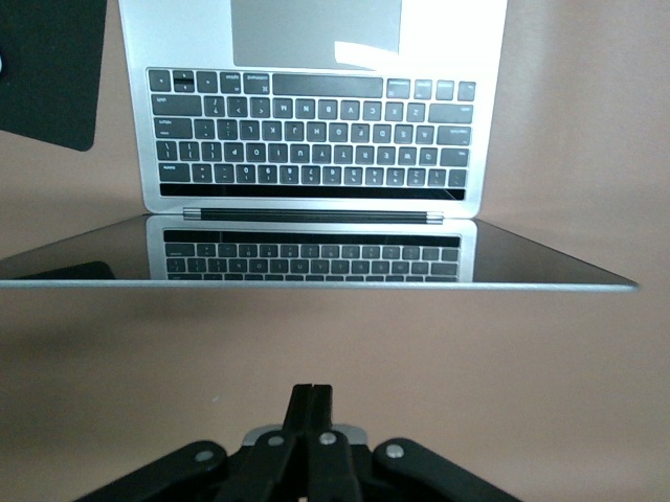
End to end, the keyboard at (228, 128) spans about 27.2 cm.
The real-world width of the keyboard at (228, 128) is close to 9.1 cm.
In camera coordinates, the keyboard at (228, 128) has a depth of 34.1 cm.
